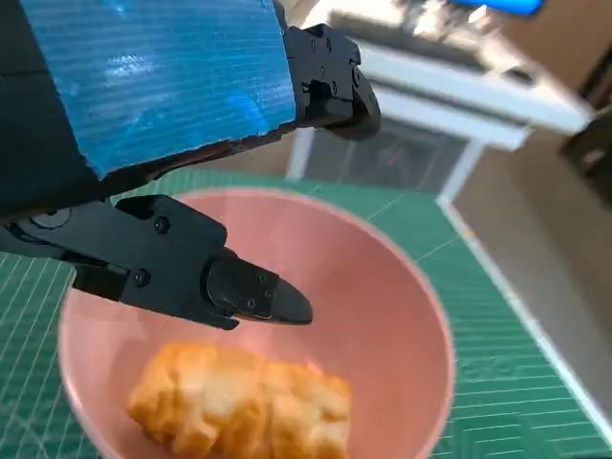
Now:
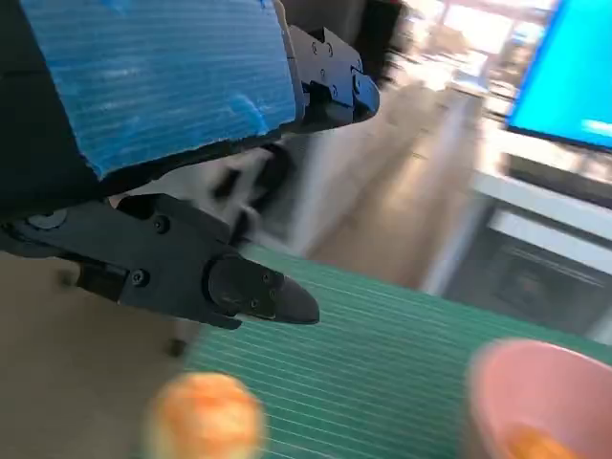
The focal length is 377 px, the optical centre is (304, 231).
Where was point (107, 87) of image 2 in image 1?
on the gripper
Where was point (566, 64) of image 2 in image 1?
out of view
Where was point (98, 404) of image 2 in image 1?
out of view
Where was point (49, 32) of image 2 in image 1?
on the gripper
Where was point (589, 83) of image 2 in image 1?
out of view
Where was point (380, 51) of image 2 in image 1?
out of view
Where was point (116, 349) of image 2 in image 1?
out of view
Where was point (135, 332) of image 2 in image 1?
out of view
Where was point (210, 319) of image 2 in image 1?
on the gripper
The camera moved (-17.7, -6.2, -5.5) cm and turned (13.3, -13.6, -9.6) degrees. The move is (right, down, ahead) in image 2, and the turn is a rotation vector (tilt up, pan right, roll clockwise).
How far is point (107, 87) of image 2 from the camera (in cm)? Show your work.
In image 1: it moves with the camera, so can't triangulate
Depth by eye ≈ 5.2 cm
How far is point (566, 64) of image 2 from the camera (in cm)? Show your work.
In image 1: out of view, so can't triangulate
Depth by eye ≈ 78.1 cm
